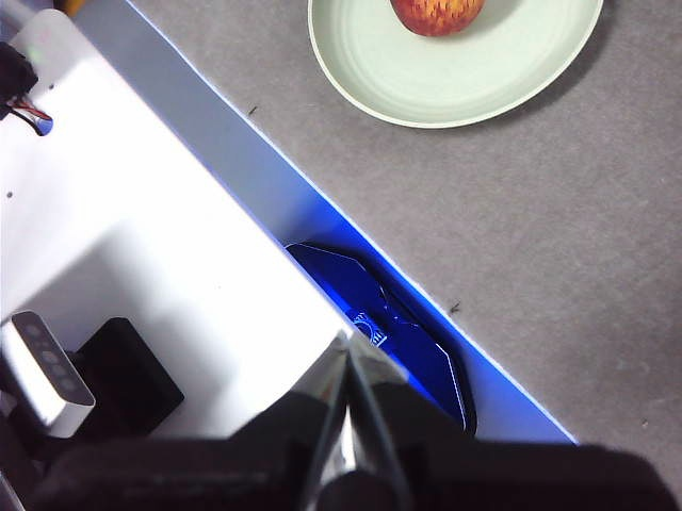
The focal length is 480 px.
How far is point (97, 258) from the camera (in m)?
0.397
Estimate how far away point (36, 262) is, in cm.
41.3
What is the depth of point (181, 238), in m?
0.377
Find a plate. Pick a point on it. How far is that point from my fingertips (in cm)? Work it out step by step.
Where the fingertips would meet: at (349, 346), depth ≈ 13.4 cm
Plate: at (469, 75), depth ≈ 33.7 cm
Ahead = object depth − fingertip depth = 33.7 − 13.4 = 20.3 cm
Right of the fingertips ≈ 8.4 cm
Down from the fingertips ≈ -15.1 cm
Distance = √(ahead² + right² + down²) = √(20.3² + 8.4² + (-15.1)²) = 26.7 cm
